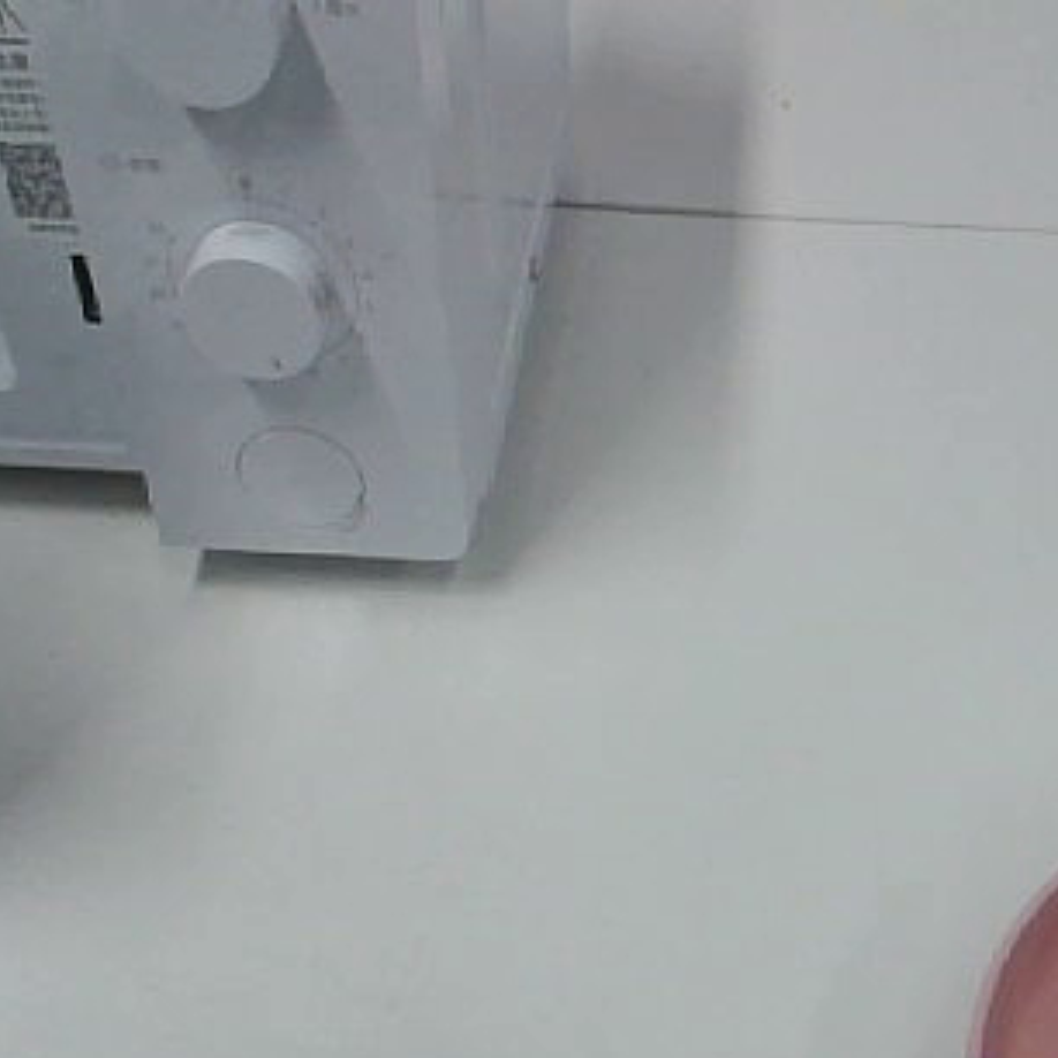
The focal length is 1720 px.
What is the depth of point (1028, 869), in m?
0.464
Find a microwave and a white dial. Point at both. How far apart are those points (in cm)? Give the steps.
Microwave: pixel (191, 243), depth ≈ 44.3 cm
White dial: pixel (261, 295), depth ≈ 43.6 cm
Gap in the image plane ≈ 2.4 cm
Depth gap = 44.3 − 43.6 = 0.7 cm
Straight-line distance = √(gap in the image plane² + depth gap²) = √(2.4² + 0.7²) = 2.5 cm
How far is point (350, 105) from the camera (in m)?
0.416
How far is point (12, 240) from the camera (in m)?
0.447
